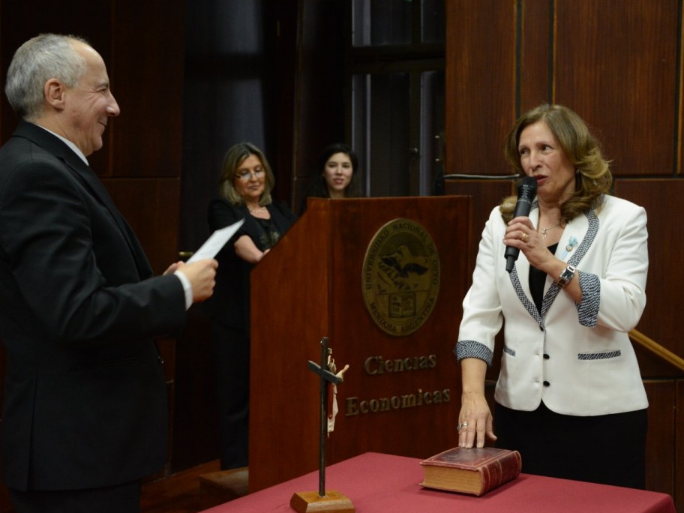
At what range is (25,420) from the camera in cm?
209

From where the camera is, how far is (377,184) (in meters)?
7.43

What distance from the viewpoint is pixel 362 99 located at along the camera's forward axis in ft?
24.2

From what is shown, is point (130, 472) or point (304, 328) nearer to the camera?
point (130, 472)

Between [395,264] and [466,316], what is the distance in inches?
40.3

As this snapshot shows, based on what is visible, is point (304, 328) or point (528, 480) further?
point (304, 328)

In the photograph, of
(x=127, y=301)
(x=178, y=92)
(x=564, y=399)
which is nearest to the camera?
(x=127, y=301)

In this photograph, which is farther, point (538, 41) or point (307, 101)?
point (307, 101)

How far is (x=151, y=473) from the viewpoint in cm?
222

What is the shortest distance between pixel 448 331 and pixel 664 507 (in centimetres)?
190

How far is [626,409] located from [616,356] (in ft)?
0.45

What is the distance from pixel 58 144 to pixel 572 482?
1308 millimetres

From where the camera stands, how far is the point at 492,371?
13.9 feet

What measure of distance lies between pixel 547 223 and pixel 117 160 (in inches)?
111

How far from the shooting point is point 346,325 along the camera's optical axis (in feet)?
11.9

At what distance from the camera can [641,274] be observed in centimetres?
259

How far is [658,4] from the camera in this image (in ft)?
13.4

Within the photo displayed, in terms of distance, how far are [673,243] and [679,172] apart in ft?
0.98

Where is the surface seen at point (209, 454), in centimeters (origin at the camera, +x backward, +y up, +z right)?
(-584, -115, -77)

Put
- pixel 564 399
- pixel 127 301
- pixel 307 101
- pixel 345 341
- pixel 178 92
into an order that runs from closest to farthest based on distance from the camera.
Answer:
pixel 127 301
pixel 564 399
pixel 345 341
pixel 178 92
pixel 307 101

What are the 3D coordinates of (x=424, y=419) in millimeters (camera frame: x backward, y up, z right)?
(-3879, -631, 318)

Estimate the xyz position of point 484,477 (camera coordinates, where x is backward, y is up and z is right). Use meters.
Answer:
(-1.99, -0.44, 0.28)

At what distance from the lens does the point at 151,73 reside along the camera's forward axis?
516 centimetres
